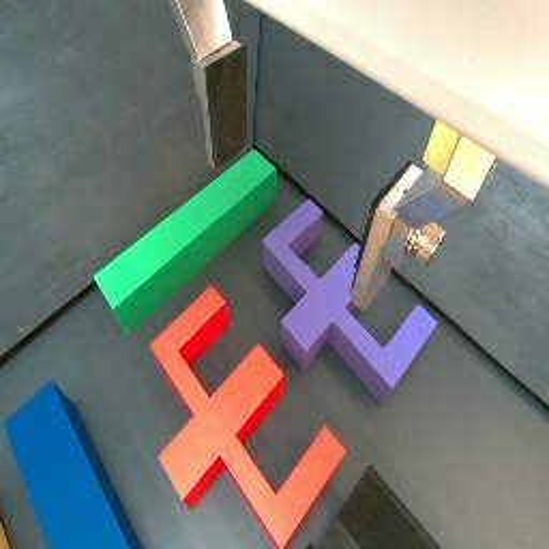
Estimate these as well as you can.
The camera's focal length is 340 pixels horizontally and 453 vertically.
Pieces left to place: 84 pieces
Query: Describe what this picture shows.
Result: Several brightly coloured blocks, some straight and some with branching shapes, lie on a dark grey surface beneath a gripper's fingers.
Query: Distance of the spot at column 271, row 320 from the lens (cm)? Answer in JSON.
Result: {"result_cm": 32.4}
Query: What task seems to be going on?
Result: Picking up coloured blocks with a gripper.
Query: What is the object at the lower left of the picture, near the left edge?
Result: It is a long, straight blue block.
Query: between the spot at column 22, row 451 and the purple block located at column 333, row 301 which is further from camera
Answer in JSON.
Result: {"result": "purple block located at column 333, row 301"}
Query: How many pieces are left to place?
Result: There are 84 pieces left to place.
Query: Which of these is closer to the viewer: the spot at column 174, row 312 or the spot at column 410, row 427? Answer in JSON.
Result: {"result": "spot at column 410, row 427"}
